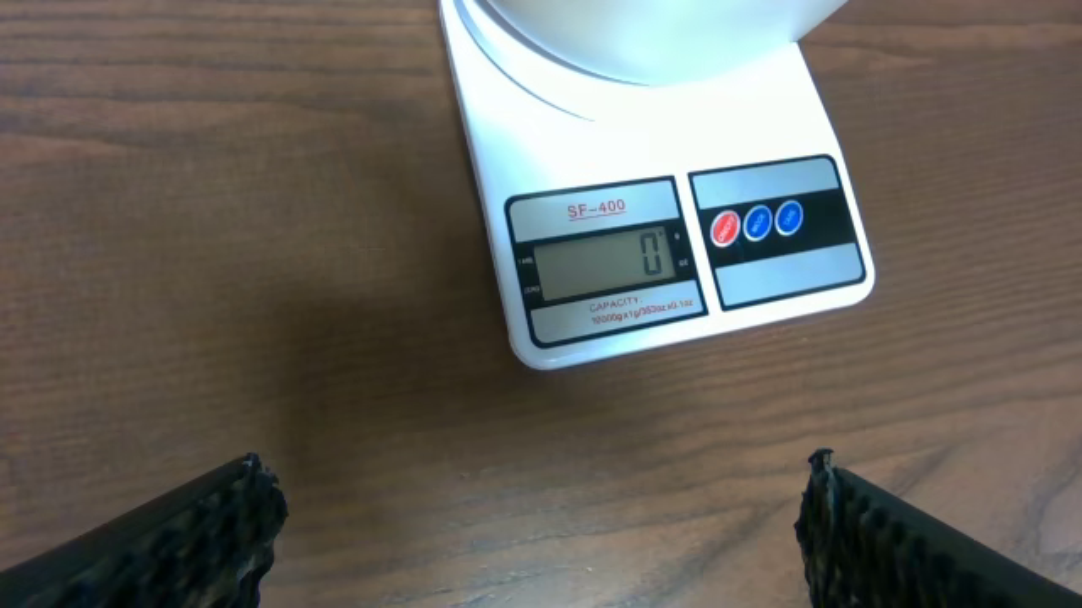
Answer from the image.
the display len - 51 millimeters
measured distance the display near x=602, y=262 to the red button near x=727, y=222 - 54 millimeters
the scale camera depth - 208 millimeters
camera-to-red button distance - 213 millimeters
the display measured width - 19 millimeters
